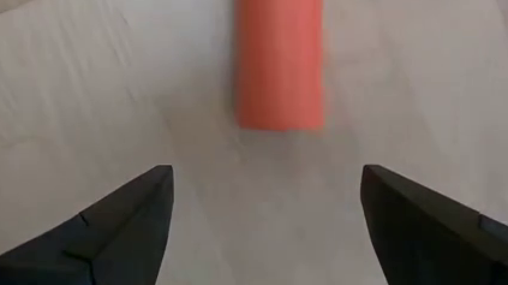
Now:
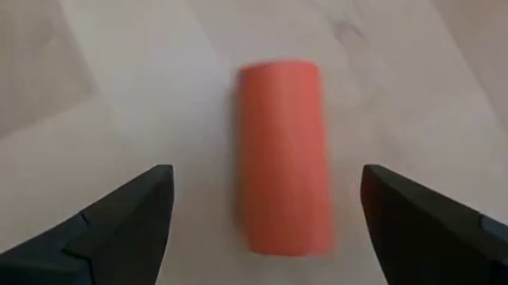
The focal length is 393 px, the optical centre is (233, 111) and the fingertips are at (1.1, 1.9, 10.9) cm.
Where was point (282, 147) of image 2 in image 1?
[275, 29]
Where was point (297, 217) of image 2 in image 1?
[287, 95]
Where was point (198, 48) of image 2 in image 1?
out of view
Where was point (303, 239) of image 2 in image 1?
[293, 117]
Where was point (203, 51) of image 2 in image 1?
out of view
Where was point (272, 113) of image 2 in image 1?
out of view
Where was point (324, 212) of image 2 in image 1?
[314, 94]
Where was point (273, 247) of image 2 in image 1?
[263, 123]
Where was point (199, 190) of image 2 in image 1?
[196, 75]
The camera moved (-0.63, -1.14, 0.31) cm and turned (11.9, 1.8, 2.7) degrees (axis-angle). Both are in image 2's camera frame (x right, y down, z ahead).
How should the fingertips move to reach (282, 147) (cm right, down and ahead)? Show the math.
Same point in image 1: (275, 29)
Lens distortion: small
With the camera's turn undone = (275, 29) rotated by (-11.9, -1.8, -2.7) degrees = (260, 110)
Disparity in y = 110 − 147 = -37 px
Pixels from centre = 110 − 111 = -1 px
Depth = (focal length × move down − pixels from centre × move ahead) / disparity = (393 × (-1.14) − (-1) × 0.31) / (-37) = (-448.02 − (-0.31)) / (-37) = -447.71 / (-37) = 12.1 cm
Right of the camera = (x − centre x) × depth / focal length = (282 − 233) × 12.1 / 393 = 1.5 cm
Down from the camera = (y − centre y) × depth / focal length = (147 − 111) × 12.1 / 393 = 1.1 cm
From the fingertips = (right, down, depth) − fingertips = (1.5, 1.1, 12.1) − (1.1, 1.9, 10.9) = (0.4, -0.8, 1.2) cm
Between the fingers? maybe
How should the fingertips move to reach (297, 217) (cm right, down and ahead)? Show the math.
Same point in image 1: (287, 95)
Lens distortion: small
With the camera's turn undone = (287, 95) rotated by (-11.9, -1.8, -2.7) degrees = (276, 175)
Disparity in y = 175 − 217 = -42 px
Pixels from centre = 175 − 111 = 64 px
Depth = (focal length × move down − pixels from centre × move ahead) / disparity = (393 × (-1.14) − 64 × 0.31) / (-42) = (-448.02 − 19.84) / (-42) = -467.86 / (-42) = 11.1 cm
Right of the camera = (x − centre x) × depth / focal length = (297 − 233) × 11.1 / 393 = 1.8 cm
Down from the camera = (y − centre y) × depth / focal length = (217 − 111) × 11.1 / 393 = 3.0 cm
From the fingertips = (right, down, depth) − fingertips = (1.8, 3.0, 11.1) − (1.1, 1.9, 10.9) = (0.7, 1.1, 0.2) cm
Between the fingers? maybe
